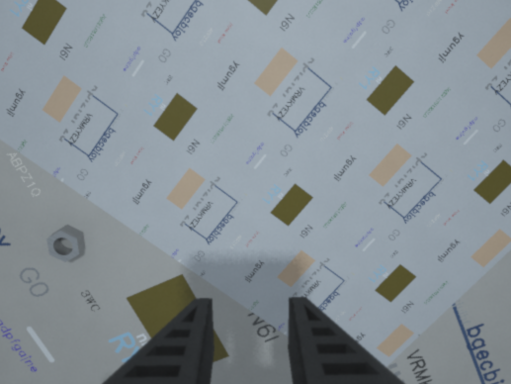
jaw alignment to the sheet of paper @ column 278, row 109 ... Right: 1 inch, then up: 2 inches
sensor-to-sheet of paper distance ... 8 inches
forward reach from the gripper tips to pixel column 334, row 146 ... 4 inches
the nut left/right of gripper ... Left
forward reach from the gripper tips to the nut ... 4 inches
distance, fingertips to pixel column 287, row 292 ... 5 inches
Wrist image vertical direction from the gripper's centerline for pixel column 334, row 146 ... Up
